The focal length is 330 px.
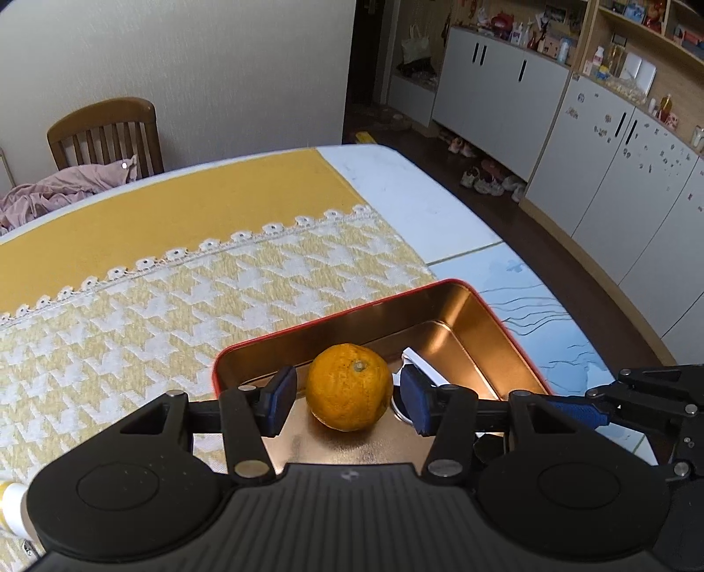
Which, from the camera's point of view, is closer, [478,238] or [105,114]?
[478,238]

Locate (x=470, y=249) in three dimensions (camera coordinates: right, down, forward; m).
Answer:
(0.138, -0.051, 0.361)

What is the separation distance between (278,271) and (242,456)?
24.9 cm

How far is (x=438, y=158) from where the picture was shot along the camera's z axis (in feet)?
7.107

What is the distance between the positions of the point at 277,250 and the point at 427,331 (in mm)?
164

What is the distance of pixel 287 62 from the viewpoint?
90.8 centimetres

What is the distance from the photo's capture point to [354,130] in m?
2.205

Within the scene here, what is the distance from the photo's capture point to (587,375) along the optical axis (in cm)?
26.1

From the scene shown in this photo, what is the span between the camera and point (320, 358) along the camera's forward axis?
0.620ft

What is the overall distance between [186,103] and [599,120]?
186.3 centimetres

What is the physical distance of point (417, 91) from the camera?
2302 mm

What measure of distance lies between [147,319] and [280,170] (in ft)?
0.875

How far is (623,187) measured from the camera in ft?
3.866

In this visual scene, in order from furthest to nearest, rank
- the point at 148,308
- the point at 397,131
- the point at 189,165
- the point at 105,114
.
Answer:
the point at 397,131
the point at 189,165
the point at 105,114
the point at 148,308

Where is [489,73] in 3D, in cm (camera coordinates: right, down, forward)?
(89.7, -141.3, 164.0)

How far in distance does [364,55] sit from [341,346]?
9.926 ft

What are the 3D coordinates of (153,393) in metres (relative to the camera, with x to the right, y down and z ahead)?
(-0.149, 0.076, 0.212)

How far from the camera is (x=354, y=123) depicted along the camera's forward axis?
2314 millimetres

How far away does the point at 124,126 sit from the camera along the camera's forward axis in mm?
709

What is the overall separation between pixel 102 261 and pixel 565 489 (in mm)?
402

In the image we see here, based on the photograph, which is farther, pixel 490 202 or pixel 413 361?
pixel 490 202

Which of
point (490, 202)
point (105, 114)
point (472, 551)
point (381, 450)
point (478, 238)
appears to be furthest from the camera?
point (490, 202)

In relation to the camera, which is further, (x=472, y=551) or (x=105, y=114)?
(x=105, y=114)
